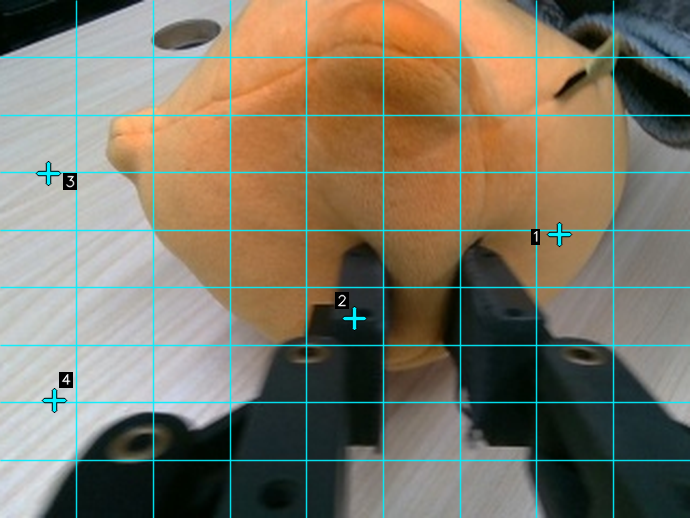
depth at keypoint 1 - 100 millimetres
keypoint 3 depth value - 254 millimetres
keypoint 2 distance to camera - 74 millimetres
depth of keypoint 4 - 169 millimetres
